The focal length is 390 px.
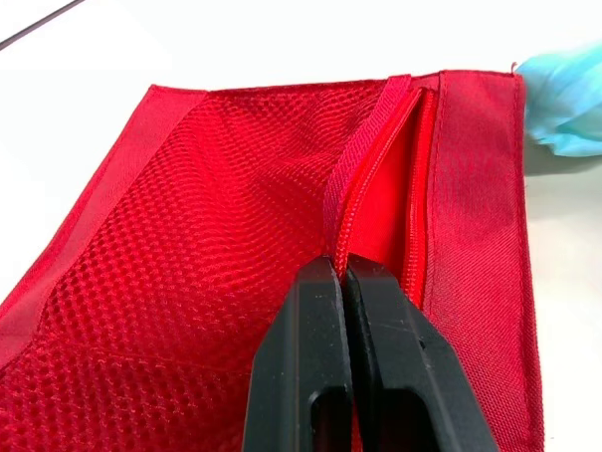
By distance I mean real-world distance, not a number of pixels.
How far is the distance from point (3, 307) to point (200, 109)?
110 mm

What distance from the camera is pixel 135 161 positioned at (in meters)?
0.167

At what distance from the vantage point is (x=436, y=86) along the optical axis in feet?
0.488

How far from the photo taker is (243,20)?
0.954ft

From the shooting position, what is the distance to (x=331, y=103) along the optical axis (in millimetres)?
161

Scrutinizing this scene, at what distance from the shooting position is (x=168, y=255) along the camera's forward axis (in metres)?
0.128

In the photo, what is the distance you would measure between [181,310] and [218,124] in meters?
0.089

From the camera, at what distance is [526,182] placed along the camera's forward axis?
0.150 m

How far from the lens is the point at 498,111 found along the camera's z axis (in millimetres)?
145

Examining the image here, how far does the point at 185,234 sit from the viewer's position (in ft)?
0.435

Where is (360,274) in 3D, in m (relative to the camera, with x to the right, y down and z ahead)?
(0.012, 0.010, 0.079)

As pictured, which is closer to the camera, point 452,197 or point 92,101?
point 452,197

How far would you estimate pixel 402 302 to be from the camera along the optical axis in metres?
0.070

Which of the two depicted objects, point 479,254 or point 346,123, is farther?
point 346,123

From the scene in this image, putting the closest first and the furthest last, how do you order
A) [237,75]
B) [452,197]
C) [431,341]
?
[431,341]
[452,197]
[237,75]

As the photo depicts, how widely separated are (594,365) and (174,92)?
7.81 inches

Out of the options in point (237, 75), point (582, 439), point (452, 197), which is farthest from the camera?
point (237, 75)

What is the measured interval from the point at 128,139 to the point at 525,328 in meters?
0.174

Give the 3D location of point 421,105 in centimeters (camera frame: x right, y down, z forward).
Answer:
(4.4, -4.4, 14.3)

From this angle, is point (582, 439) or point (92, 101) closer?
point (582, 439)

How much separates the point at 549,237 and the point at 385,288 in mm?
92

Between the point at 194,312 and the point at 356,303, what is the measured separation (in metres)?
0.060

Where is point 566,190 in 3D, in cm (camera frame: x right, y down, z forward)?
(10.0, -1.3, 14.6)
